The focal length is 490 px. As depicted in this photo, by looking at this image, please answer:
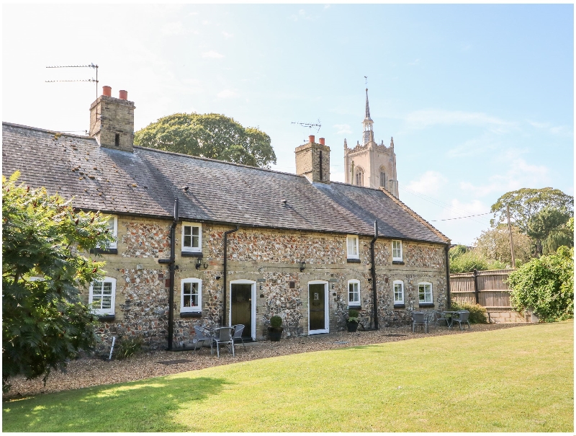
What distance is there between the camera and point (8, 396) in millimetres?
9336

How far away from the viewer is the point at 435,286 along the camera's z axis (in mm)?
23734

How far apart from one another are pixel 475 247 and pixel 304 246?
33.9 metres

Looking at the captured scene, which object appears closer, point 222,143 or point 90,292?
point 90,292

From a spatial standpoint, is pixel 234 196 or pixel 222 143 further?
pixel 222 143

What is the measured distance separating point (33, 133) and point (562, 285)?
21921 mm

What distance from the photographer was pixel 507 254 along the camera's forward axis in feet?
148

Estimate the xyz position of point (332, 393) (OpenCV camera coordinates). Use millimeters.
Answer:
(723, 2857, 8016)

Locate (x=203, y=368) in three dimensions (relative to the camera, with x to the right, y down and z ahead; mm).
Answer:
(-2050, 3646, 11891)

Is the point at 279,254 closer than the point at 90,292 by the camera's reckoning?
No

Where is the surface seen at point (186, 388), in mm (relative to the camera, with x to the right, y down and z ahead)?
(-1852, 3110, 8984)

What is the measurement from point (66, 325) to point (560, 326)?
17.2 meters

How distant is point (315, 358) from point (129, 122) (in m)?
11.7

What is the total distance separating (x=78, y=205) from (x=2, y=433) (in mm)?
9010

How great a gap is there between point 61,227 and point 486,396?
7942mm

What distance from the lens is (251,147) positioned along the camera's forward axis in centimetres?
3694

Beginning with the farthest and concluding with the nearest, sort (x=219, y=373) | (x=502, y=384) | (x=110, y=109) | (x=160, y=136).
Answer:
(x=160, y=136), (x=110, y=109), (x=219, y=373), (x=502, y=384)

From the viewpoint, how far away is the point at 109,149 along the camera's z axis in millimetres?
18219

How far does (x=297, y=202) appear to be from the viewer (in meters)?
21.1

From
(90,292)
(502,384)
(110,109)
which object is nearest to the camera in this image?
(502,384)

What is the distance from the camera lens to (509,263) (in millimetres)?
44719

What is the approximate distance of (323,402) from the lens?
7375 millimetres

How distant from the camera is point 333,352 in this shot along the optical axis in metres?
13.4
